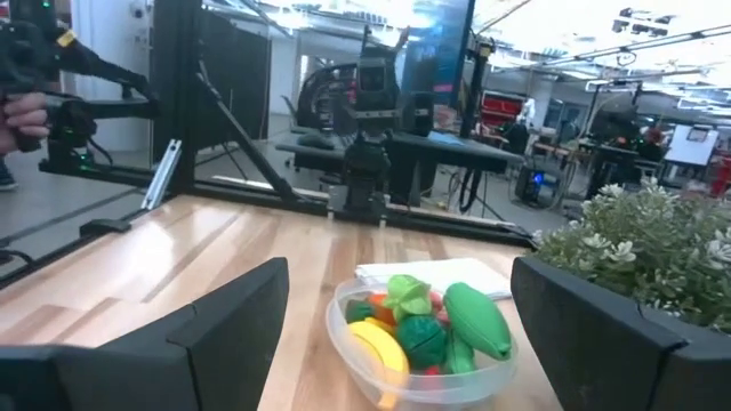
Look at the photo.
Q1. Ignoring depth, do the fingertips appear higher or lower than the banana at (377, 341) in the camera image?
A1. Higher.

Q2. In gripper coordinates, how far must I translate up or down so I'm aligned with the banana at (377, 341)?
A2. Down: 17.8 cm.

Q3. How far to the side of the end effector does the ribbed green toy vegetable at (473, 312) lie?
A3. Right: 9.4 cm.

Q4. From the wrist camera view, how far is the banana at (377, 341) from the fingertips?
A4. 25.4 cm.

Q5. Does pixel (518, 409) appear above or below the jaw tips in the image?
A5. Below.

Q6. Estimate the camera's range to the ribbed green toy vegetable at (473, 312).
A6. 36.2 cm.

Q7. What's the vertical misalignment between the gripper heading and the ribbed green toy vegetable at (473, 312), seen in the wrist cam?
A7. Down: 16.5 cm.

